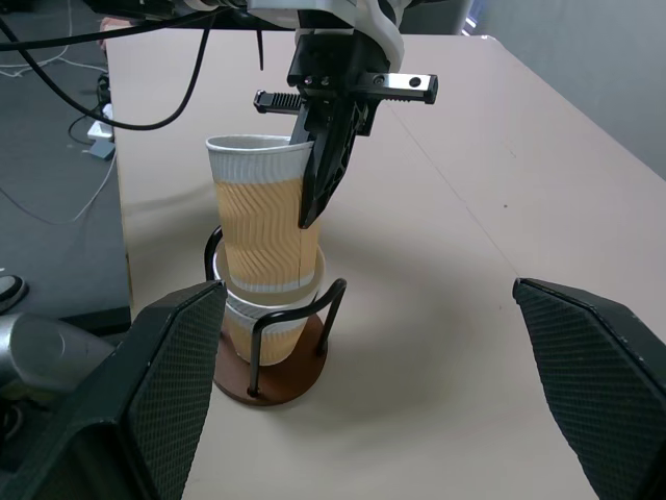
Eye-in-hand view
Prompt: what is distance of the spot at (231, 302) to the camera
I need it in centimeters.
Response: The camera is 26.3 cm from the spot at (231, 302).

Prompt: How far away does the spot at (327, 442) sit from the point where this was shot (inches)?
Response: Approximately 12.1 in.

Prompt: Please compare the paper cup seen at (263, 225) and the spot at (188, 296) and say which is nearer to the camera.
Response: That's the spot at (188, 296).

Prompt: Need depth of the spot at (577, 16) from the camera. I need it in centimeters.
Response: Maybe 81.5 cm.

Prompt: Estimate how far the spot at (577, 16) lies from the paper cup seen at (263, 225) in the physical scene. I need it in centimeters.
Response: roughly 91.3 cm

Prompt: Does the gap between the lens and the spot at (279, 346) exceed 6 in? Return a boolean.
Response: true

